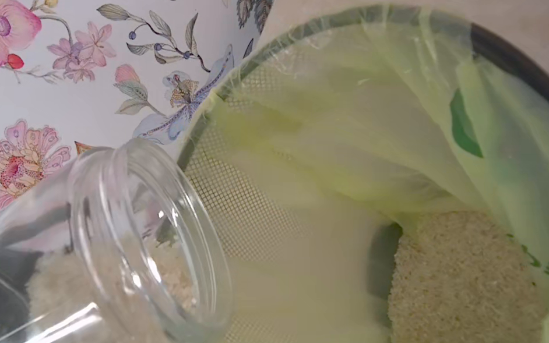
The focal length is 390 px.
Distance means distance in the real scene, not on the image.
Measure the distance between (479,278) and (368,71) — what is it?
22.1 cm

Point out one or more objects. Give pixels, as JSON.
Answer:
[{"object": "jar", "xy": [69, 289]}, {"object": "moldy rice", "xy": [94, 329]}]

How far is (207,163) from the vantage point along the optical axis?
10.55 inches

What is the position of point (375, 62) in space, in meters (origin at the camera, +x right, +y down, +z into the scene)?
(0.048, -0.052, 0.214)

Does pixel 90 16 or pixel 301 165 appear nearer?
pixel 301 165

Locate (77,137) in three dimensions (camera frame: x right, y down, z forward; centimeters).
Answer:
(-31.0, -5.0, 56.2)

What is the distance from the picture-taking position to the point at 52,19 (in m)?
0.493

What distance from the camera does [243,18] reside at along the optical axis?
0.705 metres

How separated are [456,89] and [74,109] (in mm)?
532

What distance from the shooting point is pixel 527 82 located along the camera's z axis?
0.146m

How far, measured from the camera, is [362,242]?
37.7cm

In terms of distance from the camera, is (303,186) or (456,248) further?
(456,248)

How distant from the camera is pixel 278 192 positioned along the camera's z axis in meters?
0.298

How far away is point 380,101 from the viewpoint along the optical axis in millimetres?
242

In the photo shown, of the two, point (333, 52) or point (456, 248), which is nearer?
point (333, 52)

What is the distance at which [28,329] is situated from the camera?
0.336ft

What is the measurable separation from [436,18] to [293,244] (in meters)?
0.184

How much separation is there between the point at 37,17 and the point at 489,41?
53.7 cm
